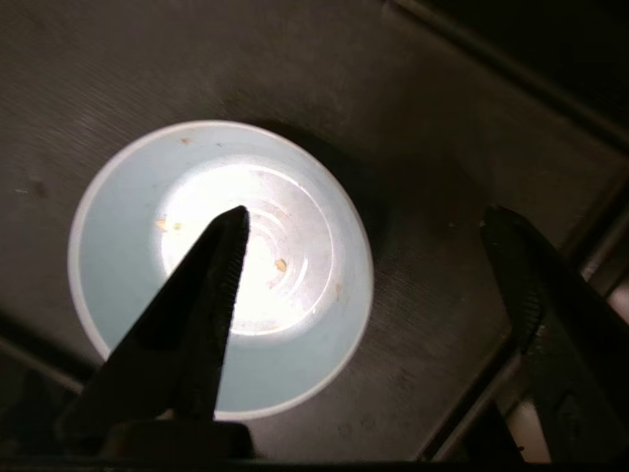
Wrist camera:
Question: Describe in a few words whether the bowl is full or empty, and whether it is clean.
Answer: Nearly empty, with a few crumbs

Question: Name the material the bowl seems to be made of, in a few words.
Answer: Smooth plastic, by the look of it

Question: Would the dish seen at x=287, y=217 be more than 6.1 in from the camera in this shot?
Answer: yes

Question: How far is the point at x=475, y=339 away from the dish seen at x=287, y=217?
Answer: Just about 4.4 in.

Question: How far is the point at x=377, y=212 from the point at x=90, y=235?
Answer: ~5.2 in

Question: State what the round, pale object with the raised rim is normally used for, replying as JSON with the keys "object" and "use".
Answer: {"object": "bowl", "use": "holding or serving food"}

